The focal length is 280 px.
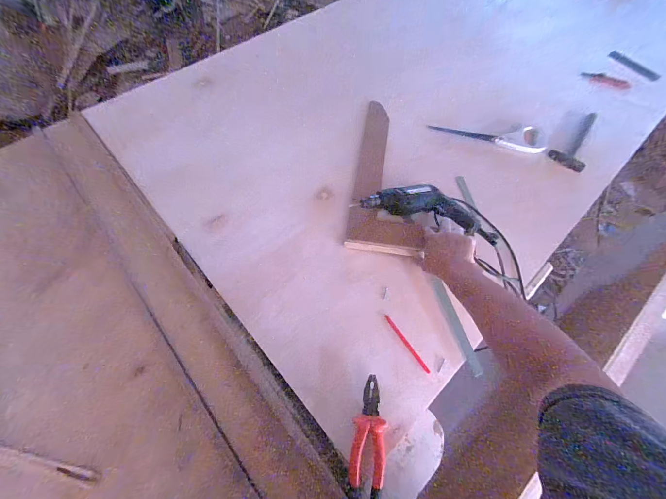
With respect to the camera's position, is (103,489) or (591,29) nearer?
(103,489)

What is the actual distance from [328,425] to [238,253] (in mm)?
415

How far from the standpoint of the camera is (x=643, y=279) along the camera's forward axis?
0.868 metres

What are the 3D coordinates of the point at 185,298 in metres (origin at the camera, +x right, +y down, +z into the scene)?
(-0.302, 0.101, 0.571)

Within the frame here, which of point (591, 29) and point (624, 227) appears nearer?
point (624, 227)

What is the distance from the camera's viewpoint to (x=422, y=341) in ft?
1.900

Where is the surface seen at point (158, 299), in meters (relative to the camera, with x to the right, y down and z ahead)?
(-0.332, 0.095, 0.530)

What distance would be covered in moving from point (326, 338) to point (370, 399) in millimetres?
148

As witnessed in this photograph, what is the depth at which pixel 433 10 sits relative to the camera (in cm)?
82.7

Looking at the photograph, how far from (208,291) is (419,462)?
20.77 inches

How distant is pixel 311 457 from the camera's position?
501 mm

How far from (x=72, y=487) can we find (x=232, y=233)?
48.6 cm

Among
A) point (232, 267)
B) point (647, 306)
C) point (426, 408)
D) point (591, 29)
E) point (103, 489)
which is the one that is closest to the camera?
point (103, 489)

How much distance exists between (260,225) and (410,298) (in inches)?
15.68

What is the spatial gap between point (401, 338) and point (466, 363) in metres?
0.130

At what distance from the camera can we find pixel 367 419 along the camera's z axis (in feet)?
1.664

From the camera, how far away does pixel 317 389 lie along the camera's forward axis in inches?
21.73

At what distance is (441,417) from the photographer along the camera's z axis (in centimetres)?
52.9

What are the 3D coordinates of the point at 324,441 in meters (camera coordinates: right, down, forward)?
(-0.015, 0.352, 0.512)

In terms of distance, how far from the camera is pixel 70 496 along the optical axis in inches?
15.32

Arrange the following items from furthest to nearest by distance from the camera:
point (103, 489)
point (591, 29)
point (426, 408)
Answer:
point (591, 29) → point (426, 408) → point (103, 489)

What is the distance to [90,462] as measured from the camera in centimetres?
40.3
